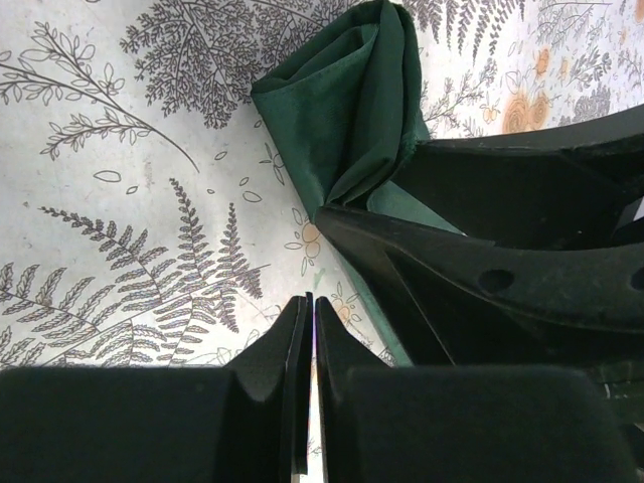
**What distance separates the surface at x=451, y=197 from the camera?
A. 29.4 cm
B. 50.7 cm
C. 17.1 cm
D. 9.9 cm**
C.

